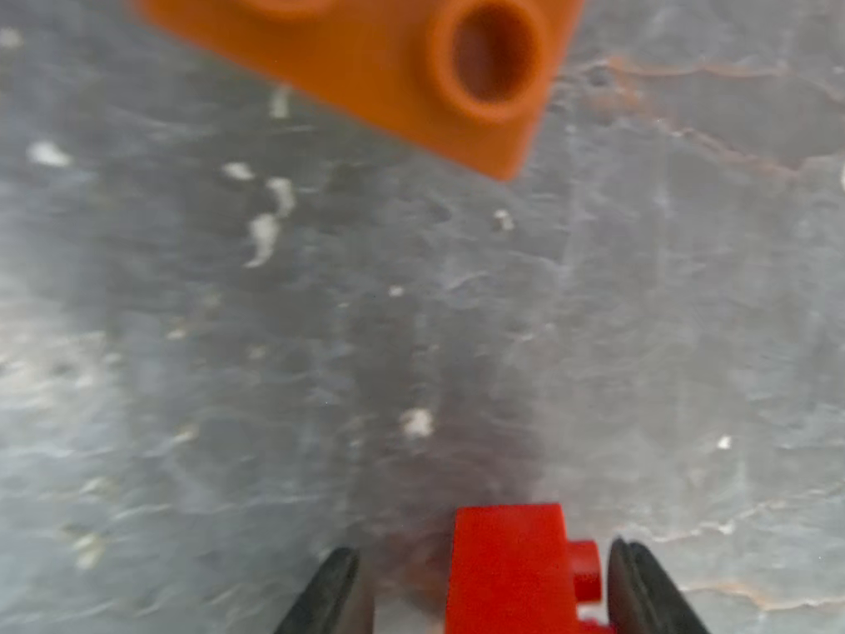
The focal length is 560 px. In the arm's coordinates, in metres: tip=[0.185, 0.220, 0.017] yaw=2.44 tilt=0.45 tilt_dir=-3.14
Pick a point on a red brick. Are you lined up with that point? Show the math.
Red brick: pixel (511, 629)
Going straight down, the gripper lands at: (492, 573)
Offset right in the picture ≈ -0.004 m
Offset up in the picture ≈ 0.007 m, after correcting for the viewing angle (in raw pixels, the point is below the landing spot)
Picture right, in the arm's axes = (cos(yaw), sin(yaw)) = (cos(2.44), sin(2.44)) = (-0.764, 0.645)
Picture up, in the arm's axes = (-sin(yaw), cos(yaw)) = (-0.645, -0.764)
Move = offset right × picture right + offset up × picture up = -0.004 × (-0.764, 0.645) + 0.007 × (-0.645, -0.764) = (-0.001, -0.008) m
New position = tip + move = (0.185, 0.220) + (-0.001, -0.008) = (0.184, 0.212) m
Distance to move = √((-0.001)² + (-0.008)²) = 0.008 m
Lined up (within 0.02 m)? 0.008 < 0.02, so yes
